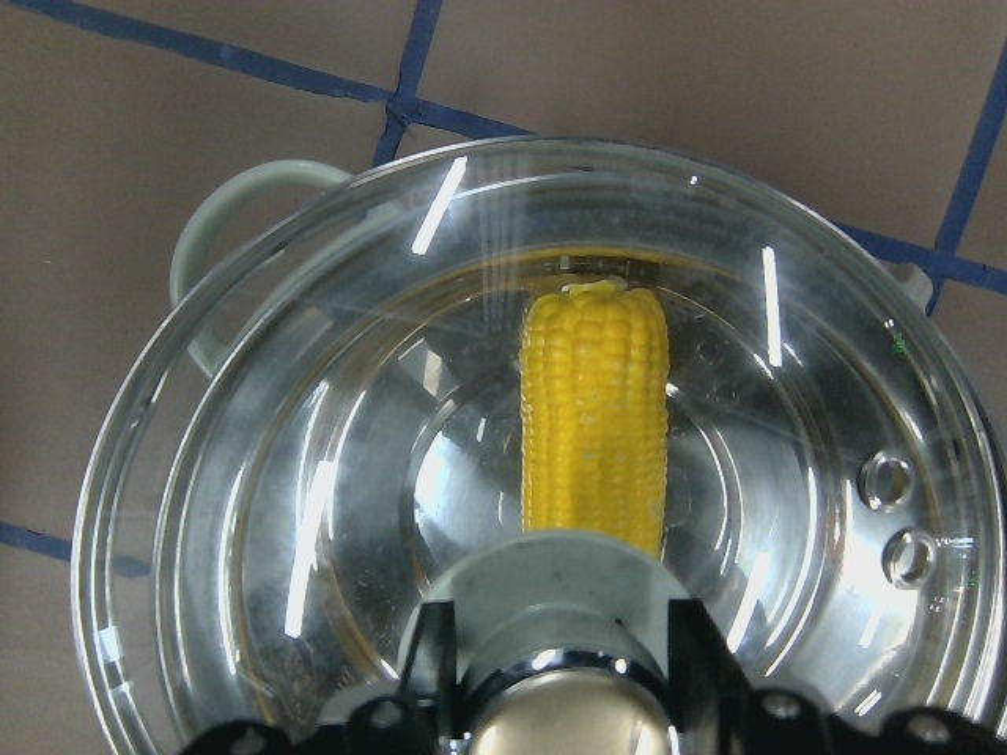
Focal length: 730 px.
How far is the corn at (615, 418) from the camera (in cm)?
24.0
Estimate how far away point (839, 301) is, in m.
0.197
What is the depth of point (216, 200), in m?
0.200
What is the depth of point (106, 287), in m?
0.326
